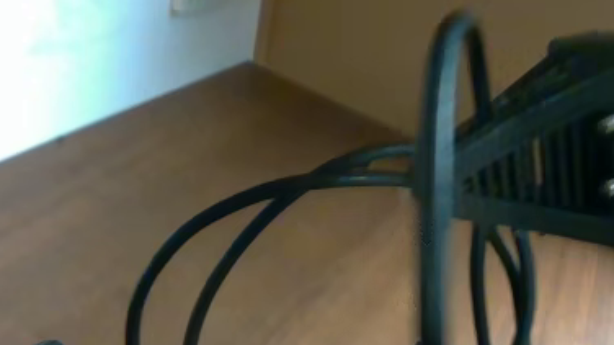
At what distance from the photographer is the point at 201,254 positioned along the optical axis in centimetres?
61.8

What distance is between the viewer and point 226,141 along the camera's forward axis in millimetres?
822

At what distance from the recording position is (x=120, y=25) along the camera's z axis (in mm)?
749

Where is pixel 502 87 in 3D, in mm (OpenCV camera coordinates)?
(318, -138, 849)

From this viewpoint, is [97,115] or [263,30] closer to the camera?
[97,115]

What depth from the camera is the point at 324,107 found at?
98.1 centimetres

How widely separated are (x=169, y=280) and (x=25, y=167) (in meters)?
0.259

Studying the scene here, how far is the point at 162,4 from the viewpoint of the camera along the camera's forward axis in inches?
31.43

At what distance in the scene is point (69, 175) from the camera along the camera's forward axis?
2.251ft

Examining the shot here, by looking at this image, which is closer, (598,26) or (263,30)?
(598,26)

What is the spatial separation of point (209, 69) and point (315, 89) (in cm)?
20.4

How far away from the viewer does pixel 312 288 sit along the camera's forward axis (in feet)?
1.992

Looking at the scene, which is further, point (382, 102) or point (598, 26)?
point (382, 102)

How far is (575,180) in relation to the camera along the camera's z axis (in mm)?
165

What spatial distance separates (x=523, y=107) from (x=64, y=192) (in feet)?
2.012

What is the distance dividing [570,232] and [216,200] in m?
0.574

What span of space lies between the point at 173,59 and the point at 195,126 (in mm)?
127

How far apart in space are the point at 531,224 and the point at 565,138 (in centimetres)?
3.0

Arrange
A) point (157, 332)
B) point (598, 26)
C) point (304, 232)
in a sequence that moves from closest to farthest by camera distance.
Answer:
1. point (157, 332)
2. point (304, 232)
3. point (598, 26)

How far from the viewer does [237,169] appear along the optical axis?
76.8 cm

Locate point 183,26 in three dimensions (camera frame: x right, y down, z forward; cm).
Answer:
(-19.4, -23.0, 86.1)

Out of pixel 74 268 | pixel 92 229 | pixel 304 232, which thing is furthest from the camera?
pixel 304 232

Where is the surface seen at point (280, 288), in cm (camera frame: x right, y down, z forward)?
(-3.0, 13.1, 59.8)
